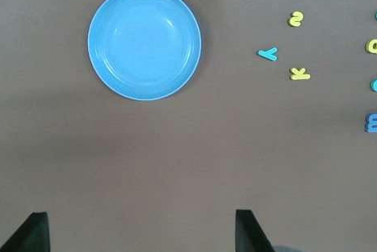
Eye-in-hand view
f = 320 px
how far to the blue plate seen at <145, 42> from the fingertips
[mm] A rough figure will do.
Answer:
The distance separating the blue plate seen at <145, 42> from the fingertips is 434 mm.
